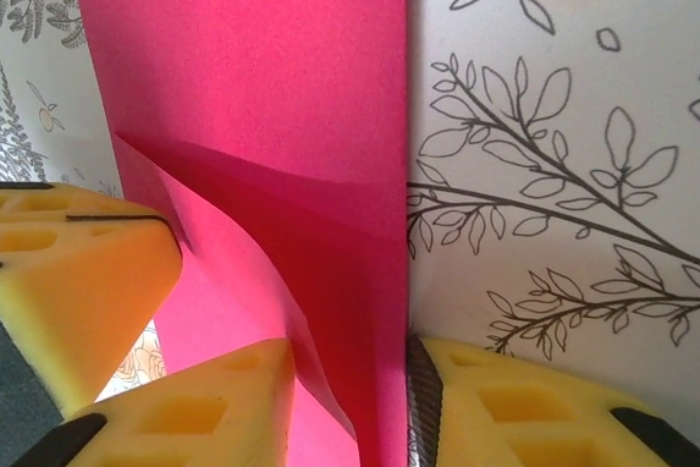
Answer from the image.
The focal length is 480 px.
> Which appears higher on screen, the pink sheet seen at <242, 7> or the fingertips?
the pink sheet seen at <242, 7>
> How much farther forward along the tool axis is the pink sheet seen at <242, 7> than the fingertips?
approx. 2.2 cm
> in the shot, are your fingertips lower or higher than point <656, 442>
higher
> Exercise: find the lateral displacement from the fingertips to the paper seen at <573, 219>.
3.0 cm to the right
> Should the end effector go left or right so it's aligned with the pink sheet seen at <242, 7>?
left
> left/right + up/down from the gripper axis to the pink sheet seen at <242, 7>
2.1 cm to the left; 6.3 cm up
